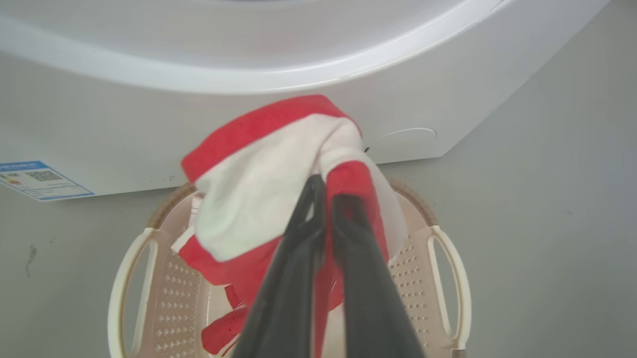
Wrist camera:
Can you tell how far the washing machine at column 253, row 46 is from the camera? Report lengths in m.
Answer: The washing machine at column 253, row 46 sits about 0.243 m away.
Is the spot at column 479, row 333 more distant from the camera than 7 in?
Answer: Yep.
